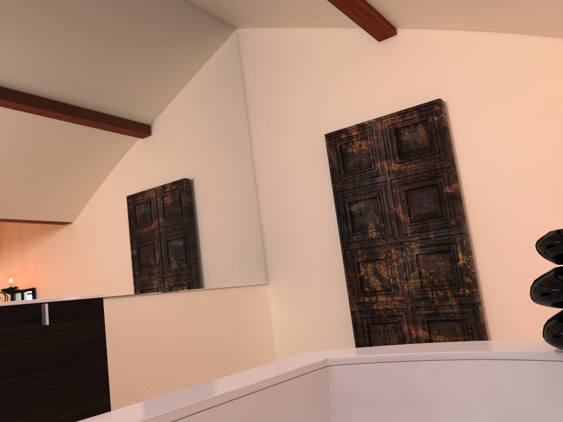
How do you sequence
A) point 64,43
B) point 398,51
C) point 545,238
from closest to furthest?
point 545,238, point 64,43, point 398,51

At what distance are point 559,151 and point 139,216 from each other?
1.86m

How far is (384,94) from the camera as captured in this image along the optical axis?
2.55 m

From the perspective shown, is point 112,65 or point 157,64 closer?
point 112,65

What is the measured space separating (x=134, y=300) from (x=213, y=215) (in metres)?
0.69

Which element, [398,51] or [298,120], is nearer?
[398,51]

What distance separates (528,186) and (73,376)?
193cm

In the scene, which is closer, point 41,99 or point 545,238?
point 545,238

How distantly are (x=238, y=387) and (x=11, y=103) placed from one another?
1627 millimetres

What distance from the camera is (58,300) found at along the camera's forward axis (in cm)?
149

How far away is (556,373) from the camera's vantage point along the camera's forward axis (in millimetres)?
812

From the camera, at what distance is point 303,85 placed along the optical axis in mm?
2868

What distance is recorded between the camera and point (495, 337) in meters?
2.18

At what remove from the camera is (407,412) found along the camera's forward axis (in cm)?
94

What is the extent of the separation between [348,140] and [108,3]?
1.38m

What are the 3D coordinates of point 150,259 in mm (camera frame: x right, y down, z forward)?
(-605, 133, 2259)

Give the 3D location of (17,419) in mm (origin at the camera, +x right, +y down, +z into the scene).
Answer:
(-733, 526, 1354)

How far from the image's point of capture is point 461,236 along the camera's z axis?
2218 mm

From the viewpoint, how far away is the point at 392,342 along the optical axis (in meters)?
2.39

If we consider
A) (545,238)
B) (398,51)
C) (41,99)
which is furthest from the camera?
(398,51)

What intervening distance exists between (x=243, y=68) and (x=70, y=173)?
5.04 feet

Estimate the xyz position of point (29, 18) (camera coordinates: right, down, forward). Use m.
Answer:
(-1.05, -0.88, 2.02)

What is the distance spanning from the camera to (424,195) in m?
2.31
